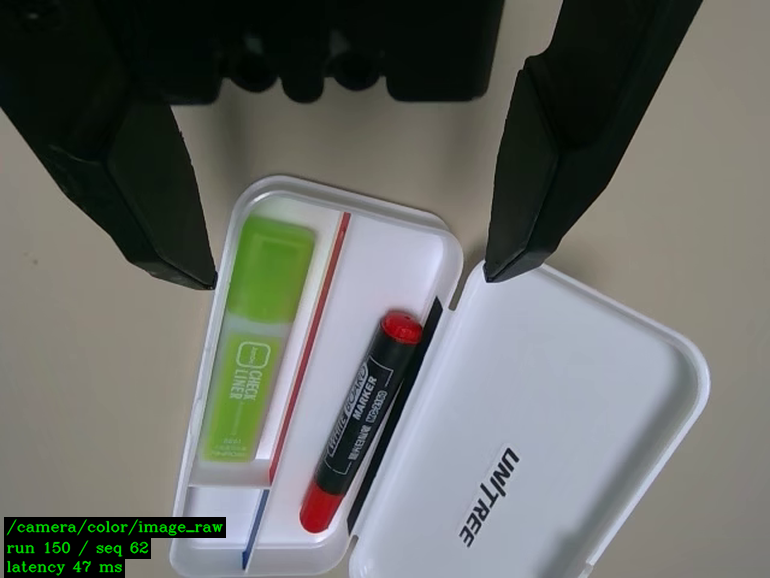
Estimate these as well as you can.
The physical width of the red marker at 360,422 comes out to 0.017 m.
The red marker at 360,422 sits 0.206 m from the camera.
